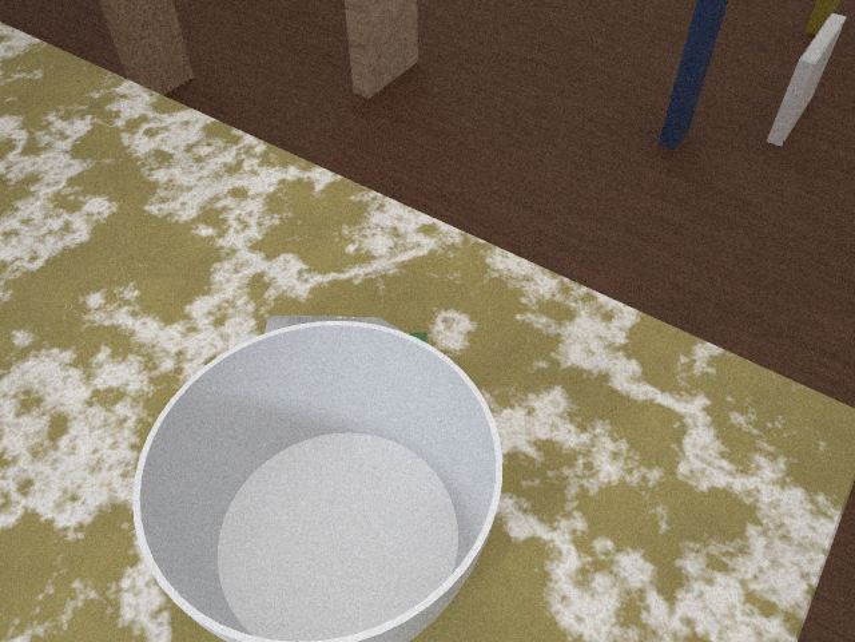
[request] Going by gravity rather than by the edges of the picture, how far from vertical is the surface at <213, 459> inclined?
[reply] 13 deg.
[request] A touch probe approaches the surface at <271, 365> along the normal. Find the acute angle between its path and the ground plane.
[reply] 8 deg.
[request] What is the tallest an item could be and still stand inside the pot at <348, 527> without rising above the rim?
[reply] 10 cm.
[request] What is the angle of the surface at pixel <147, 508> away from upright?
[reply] 5 deg.
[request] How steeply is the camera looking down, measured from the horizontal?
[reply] 49 deg.
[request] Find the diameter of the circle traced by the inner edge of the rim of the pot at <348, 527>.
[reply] 19 cm.
